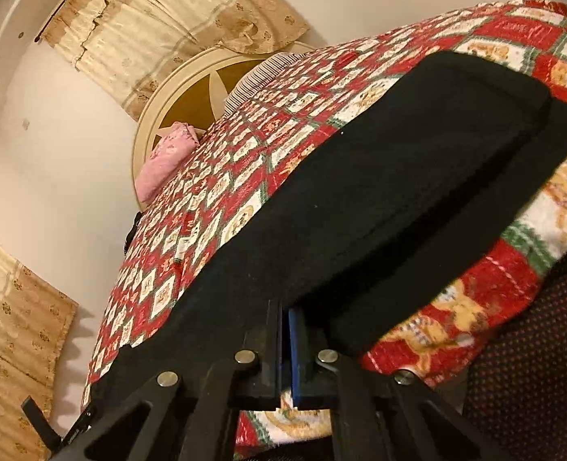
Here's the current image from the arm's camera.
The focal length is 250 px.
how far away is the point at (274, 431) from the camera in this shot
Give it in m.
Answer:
0.125 m.
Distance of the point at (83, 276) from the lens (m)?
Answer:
1.522 m.
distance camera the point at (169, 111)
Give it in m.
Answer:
1.596 m.
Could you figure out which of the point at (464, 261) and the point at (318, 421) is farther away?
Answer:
The point at (318, 421).
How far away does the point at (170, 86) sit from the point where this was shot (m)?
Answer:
1.497 m.
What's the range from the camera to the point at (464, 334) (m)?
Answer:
0.072 m.
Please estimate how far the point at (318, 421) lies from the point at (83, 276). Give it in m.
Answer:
2.184 m.
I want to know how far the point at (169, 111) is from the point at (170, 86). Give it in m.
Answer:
0.205 m.
